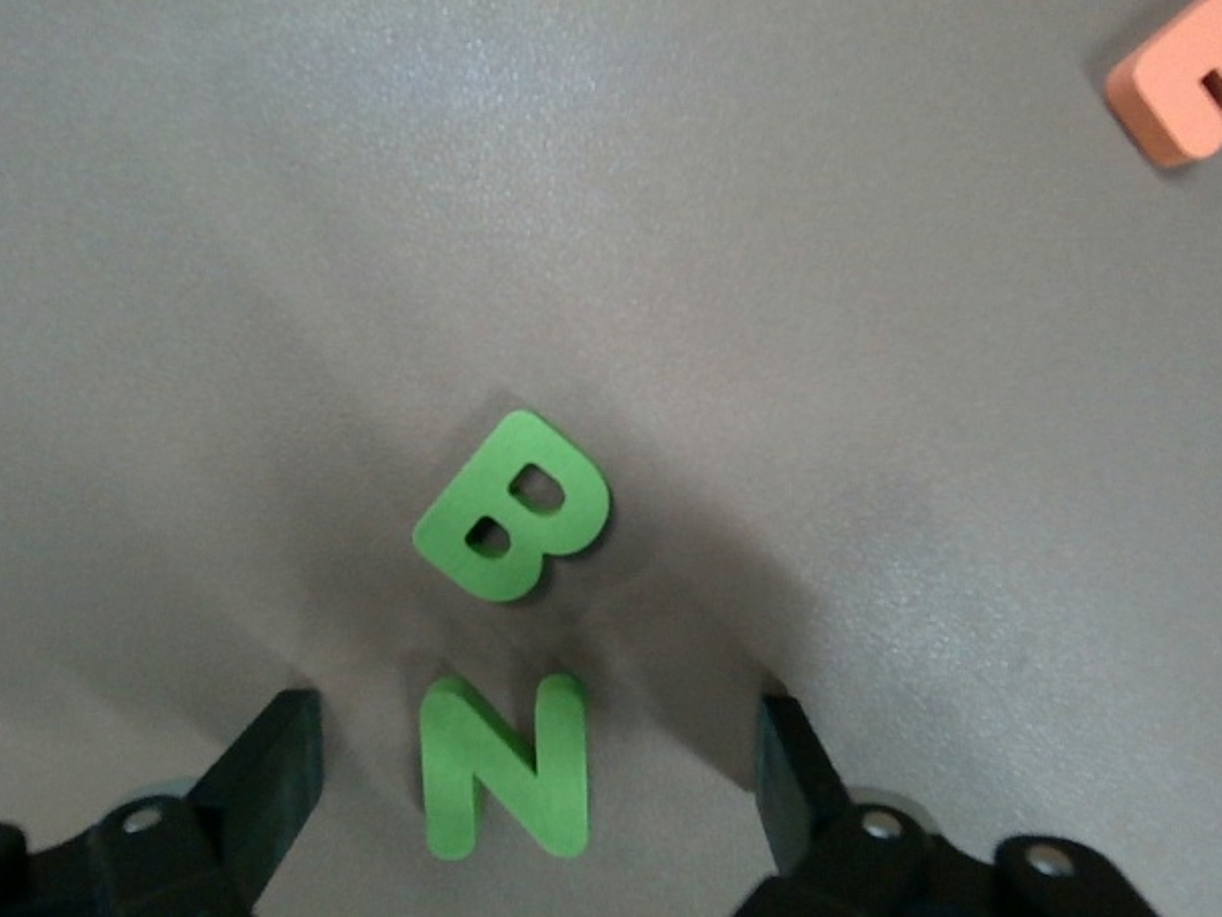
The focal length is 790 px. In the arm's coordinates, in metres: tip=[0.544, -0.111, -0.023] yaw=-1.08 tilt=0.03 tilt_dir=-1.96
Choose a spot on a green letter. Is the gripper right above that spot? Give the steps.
Green letter: pixel (474, 749)
Where the gripper would land: (541, 736)
Error right in the picture ≈ -0.011 m
Error up in the picture ≈ 0.011 m
Picture right, in the arm's axes = (cos(yaw), sin(yaw)) = (cos(-1.08), sin(-1.08)) = (0.471, -0.882)
Picture up, in the arm's axes = (-sin(yaw), cos(yaw)) = (0.882, 0.471)
Move = error right · picture right + error up · picture up = -0.011 · (0.471, -0.882) + 0.011 · (0.882, 0.471) = (0.005, 0.015) m
Goal = tip + move = (0.544, -0.111) + (0.005, 0.015) = (0.549, -0.096) m
Distance to move = √(0.005² + 0.015²) = 0.016 m
Lined up (within 0.02 m)? 0.016 < 0.02, so yes
